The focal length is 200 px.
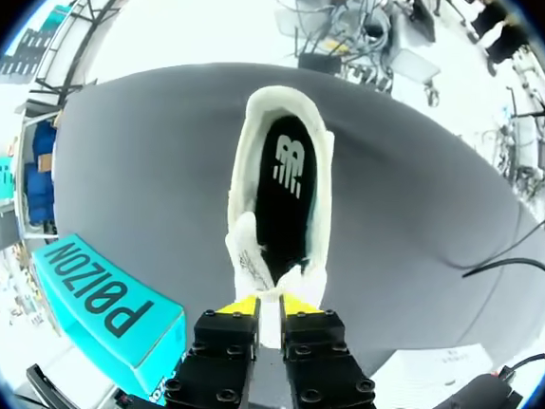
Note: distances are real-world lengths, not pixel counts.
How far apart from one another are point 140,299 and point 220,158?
0.915 ft

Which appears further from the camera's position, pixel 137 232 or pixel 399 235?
pixel 137 232

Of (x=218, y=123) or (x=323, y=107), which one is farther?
(x=218, y=123)

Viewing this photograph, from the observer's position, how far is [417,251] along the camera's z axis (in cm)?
22.1

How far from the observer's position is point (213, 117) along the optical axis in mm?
237

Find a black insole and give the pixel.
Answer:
[285, 187]

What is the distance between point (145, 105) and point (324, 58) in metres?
0.856

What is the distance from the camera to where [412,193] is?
0.212 meters

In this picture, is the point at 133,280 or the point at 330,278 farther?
the point at 133,280

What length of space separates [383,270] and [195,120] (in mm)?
327

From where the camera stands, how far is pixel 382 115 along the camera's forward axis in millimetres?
204

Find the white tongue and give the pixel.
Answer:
(252, 263)

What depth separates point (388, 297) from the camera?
0.779ft

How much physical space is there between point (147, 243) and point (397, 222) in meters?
0.379

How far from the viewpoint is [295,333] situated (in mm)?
70

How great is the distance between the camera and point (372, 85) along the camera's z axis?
2.364 ft

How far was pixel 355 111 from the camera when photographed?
0.209 meters

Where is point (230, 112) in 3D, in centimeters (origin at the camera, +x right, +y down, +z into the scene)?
(-5.3, -11.8, 23.3)

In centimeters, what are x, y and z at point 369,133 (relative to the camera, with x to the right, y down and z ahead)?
(11.6, -8.7, 21.1)
